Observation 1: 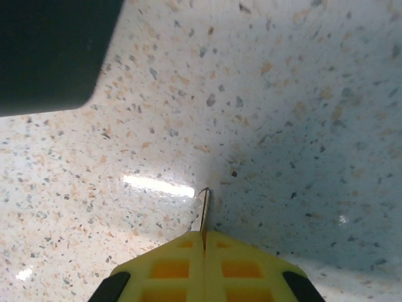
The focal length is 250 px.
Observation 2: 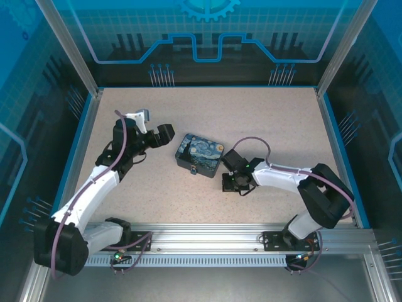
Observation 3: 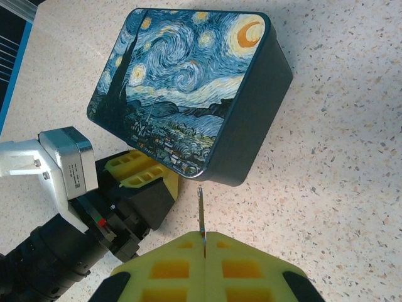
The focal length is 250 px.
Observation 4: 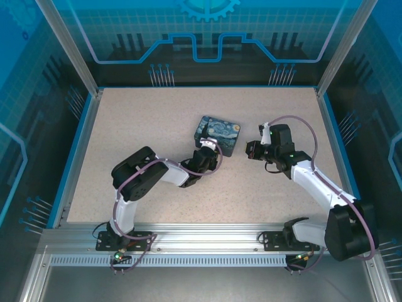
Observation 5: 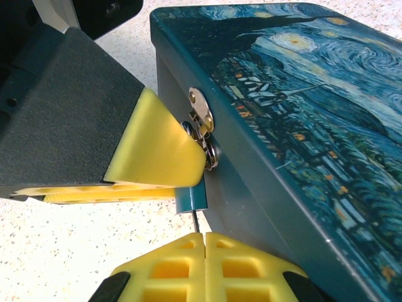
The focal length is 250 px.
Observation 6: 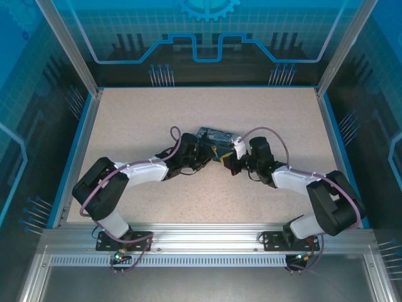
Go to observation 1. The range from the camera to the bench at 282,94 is 0.08 metres.
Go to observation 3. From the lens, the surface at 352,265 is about 0.17 metres away.
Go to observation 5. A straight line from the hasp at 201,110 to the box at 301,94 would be 0.04 metres long.
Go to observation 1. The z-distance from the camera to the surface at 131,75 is 0.09 metres.
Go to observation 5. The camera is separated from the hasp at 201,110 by 0.10 metres.
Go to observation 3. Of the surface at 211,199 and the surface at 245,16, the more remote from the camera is the surface at 211,199.
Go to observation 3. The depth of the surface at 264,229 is 0.21 metres.
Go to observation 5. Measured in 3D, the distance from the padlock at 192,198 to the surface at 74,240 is 0.18 metres.
